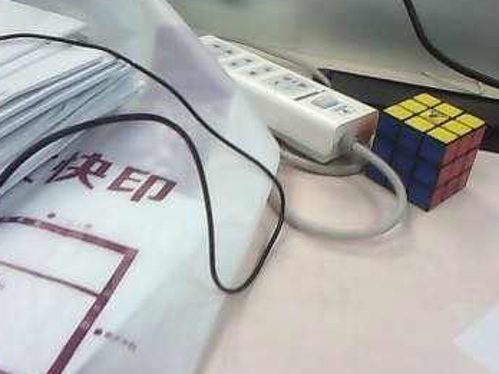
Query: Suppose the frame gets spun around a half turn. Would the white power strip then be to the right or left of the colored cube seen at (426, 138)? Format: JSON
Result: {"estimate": "right"}
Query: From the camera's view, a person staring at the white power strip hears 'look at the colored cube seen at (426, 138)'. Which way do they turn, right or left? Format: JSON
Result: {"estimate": "right"}
